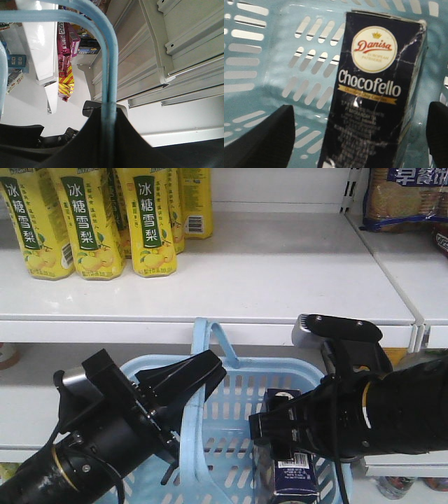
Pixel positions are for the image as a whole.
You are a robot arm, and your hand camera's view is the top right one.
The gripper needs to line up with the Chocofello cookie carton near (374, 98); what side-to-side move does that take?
0.7 centimeters to the right.
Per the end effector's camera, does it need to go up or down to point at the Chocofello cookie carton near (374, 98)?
Up.
